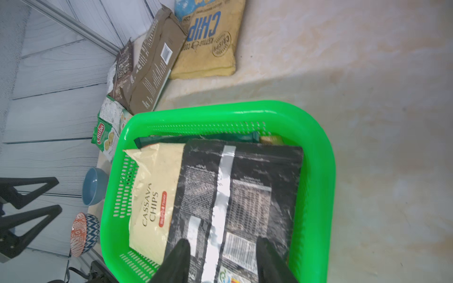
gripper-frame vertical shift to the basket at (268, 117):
4.3 centimeters up.
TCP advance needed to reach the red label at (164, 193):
13.0 centimeters.
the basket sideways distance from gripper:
4.6 centimeters to the right.
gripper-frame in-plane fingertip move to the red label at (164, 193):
9.4 centimeters to the left, then 7.9 centimeters down.
